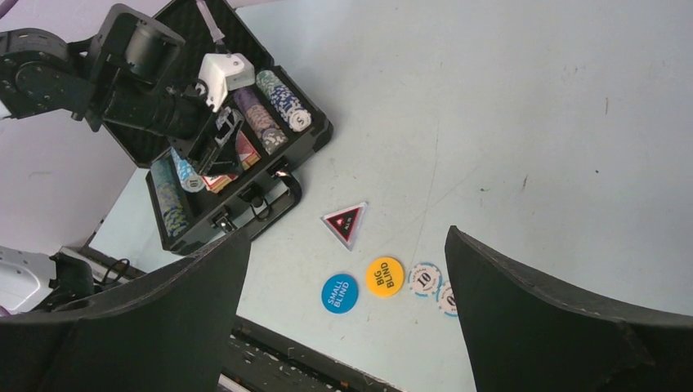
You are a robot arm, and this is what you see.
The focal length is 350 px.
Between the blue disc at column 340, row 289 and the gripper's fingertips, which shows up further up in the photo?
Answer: The gripper's fingertips
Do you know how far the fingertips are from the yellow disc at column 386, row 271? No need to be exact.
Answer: About 31 cm
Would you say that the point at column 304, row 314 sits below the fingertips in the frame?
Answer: Yes
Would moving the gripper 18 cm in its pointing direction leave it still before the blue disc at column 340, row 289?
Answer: No
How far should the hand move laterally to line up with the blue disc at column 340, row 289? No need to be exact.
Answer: 1 cm to the left
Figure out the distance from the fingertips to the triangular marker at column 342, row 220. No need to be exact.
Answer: About 36 cm
